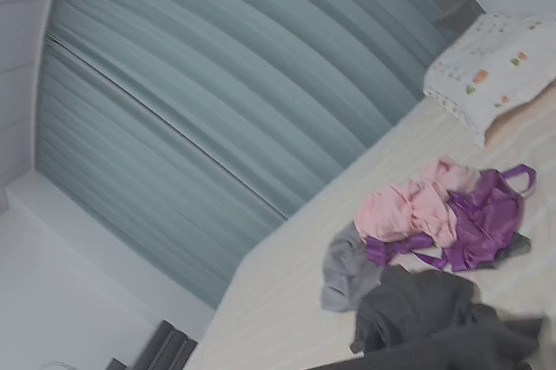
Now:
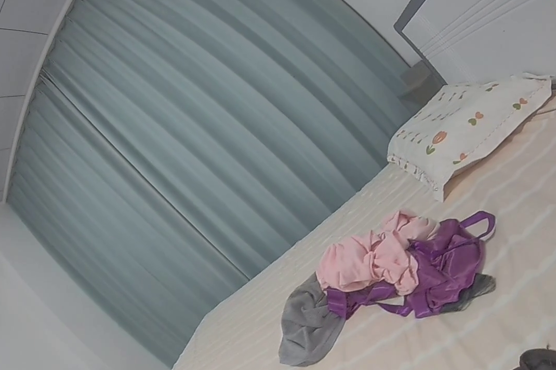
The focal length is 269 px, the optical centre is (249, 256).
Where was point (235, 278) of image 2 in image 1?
[271, 218]
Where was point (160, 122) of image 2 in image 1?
[179, 68]
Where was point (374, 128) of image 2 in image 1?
[409, 58]
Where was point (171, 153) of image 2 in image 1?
[195, 99]
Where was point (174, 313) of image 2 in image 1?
[213, 256]
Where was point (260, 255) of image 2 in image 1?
[294, 193]
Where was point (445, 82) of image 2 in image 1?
[482, 10]
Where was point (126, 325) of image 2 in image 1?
[168, 271]
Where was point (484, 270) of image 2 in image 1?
[521, 230]
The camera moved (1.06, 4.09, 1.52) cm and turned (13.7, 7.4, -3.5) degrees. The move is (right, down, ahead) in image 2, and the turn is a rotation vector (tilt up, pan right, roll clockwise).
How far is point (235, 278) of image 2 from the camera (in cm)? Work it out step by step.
Match in image 1: (271, 218)
Lens distortion: small
Without the rotation = (271, 218) rotated by (-13.7, -7.4, 3.5) degrees = (236, 283)
Parallax in y = 283 - 278 = 5 px, too small to triangulate
Depth by eye ~ 205.6 cm
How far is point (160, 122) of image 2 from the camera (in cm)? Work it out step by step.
Match in image 1: (179, 68)
Lens distortion: too large to triangulate
Depth by eye ~ 166.4 cm
